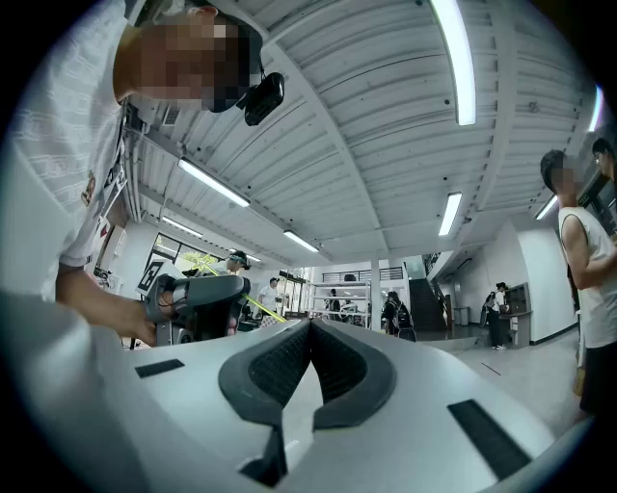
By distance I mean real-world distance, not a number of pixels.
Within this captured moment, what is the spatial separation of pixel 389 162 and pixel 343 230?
6.353 ft

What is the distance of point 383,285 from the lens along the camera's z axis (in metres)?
7.605

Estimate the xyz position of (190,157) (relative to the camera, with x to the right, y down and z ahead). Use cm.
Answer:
(-188.6, -140.0, 167.6)

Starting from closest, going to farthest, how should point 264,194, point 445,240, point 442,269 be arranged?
point 264,194, point 445,240, point 442,269

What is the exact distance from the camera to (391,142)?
54.52 inches

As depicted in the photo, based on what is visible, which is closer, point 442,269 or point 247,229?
point 247,229

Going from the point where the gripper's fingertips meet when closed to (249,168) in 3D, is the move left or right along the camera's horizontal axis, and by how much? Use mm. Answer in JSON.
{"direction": "left", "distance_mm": 940}

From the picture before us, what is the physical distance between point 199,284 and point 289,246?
14.447 ft

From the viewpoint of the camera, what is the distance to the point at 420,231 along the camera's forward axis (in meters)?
2.959

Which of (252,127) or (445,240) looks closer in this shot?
(252,127)

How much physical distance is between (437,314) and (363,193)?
6.221 metres

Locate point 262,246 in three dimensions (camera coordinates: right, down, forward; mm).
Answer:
(-1610, -22, 4716)

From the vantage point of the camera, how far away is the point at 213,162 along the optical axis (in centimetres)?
185.2

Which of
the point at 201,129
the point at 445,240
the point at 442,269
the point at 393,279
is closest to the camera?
the point at 201,129

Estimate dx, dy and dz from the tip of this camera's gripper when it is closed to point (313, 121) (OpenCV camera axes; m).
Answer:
(0.038, -1.436, 1.213)

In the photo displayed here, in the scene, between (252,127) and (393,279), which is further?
(393,279)

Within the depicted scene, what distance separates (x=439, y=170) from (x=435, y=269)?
540.3 centimetres

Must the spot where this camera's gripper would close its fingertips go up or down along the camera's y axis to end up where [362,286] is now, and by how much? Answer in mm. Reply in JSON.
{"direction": "down", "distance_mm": 1087}

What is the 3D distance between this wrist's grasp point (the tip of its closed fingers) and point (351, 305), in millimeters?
4082

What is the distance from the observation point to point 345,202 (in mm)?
2524

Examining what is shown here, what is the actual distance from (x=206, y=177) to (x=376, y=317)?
4.787m

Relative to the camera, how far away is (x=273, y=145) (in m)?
1.636

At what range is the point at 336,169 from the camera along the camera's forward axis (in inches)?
75.00

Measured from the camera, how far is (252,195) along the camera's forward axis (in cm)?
257.1

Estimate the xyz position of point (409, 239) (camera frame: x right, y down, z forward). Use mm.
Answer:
(2542, -192, 3357)

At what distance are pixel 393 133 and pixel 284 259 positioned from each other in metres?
4.926

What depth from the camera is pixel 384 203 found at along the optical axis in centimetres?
239.1
